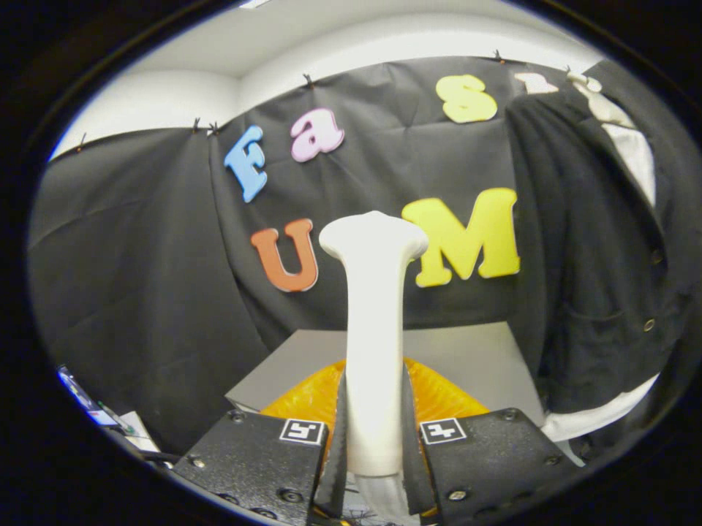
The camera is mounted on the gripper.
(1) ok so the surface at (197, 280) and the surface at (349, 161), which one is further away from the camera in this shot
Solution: The surface at (197, 280)
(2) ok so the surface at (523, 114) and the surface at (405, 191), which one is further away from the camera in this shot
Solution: The surface at (405, 191)
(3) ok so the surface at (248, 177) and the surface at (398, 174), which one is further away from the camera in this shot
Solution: The surface at (248, 177)
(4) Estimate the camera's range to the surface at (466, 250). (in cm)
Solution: Approximately 51.0 centimetres
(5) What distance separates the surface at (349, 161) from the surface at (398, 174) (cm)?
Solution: Approximately 14.4 centimetres
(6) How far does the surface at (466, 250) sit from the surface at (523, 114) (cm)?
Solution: Approximately 38.7 centimetres
